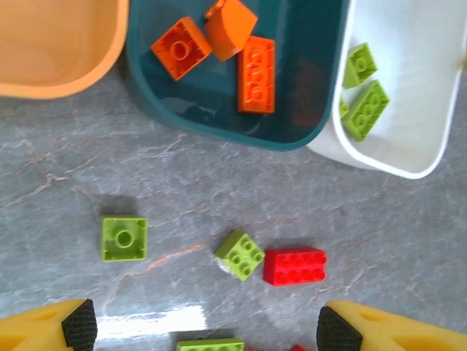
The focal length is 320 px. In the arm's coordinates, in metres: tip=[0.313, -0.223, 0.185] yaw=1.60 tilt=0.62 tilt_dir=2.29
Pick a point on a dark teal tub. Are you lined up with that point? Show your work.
Dark teal tub: at (198, 103)
Where the gripper would land, going straight down: (106, 232)
Gap right in the picture ≈ 0.083 m
Gap up in the picture ≈ 0.100 m
Picture right, in the arm's axes = (cos(yaw), sin(yaw)) = (cos(1.60), sin(1.60)) = (-0.029, 1.000)
Picture up, in the arm's axes = (-sin(yaw), cos(yaw)) = (-1.000, -0.029)
Move = gap right * picture right + gap up * picture up = 0.083 * (-0.029, 1.000) + 0.100 * (-1.000, -0.029) = (-0.102, 0.080) m
Goal = tip + move = (0.313, -0.223) + (-0.102, 0.080) = (0.211, -0.143) m
Length of the move = sqrt((-0.102)^2 + 0.080^2) = 0.130 m
Lined up (within 0.02 m)? 0.130 >= 0.02, so no
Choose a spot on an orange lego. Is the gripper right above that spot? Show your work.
Orange lego: at (182, 48)
Where the gripper would land, going straight down: (106, 232)
Gap right in the picture ≈ 0.060 m
Gap up in the picture ≈ 0.136 m
Picture right, in the arm's axes = (cos(yaw), sin(yaw)) = (cos(1.60), sin(1.60)) = (-0.029, 1.000)
Picture up, in the arm's axes = (-sin(yaw), cos(yaw)) = (-1.000, -0.029)
Move = gap right * picture right + gap up * picture up = 0.060 * (-0.029, 1.000) + 0.136 * (-1.000, -0.029) = (-0.138, 0.056) m
Goal = tip + move = (0.313, -0.223) + (-0.138, 0.056) = (0.175, -0.167) m
Length of the move = sqrt((-0.138)^2 + 0.056^2) = 0.149 m
Lined up (within 0.02 m)? 0.149 >= 0.02, so no
